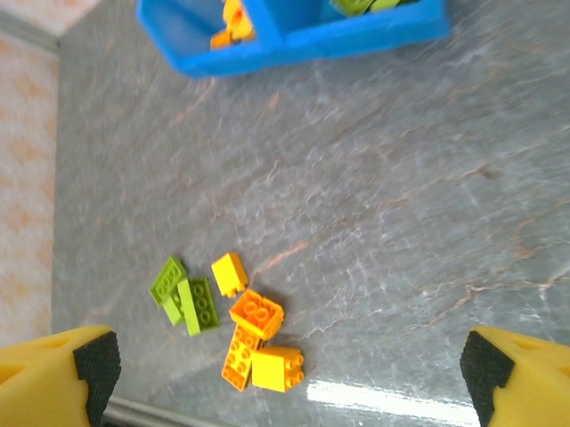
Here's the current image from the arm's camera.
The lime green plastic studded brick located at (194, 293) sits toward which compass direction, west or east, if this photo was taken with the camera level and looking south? east
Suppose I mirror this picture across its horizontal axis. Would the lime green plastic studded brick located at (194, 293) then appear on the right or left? left
